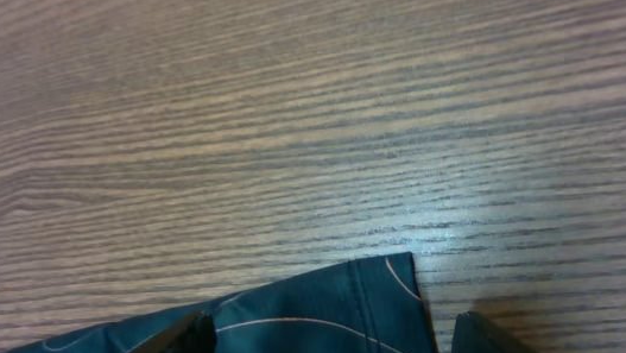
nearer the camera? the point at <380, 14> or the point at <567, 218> point at <567, 218>
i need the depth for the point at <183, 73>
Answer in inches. 7.1
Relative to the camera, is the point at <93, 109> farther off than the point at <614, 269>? yes
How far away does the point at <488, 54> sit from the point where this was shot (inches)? 5.4
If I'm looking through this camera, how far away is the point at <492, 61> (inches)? 5.4
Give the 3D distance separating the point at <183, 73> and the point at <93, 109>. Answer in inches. 2.0
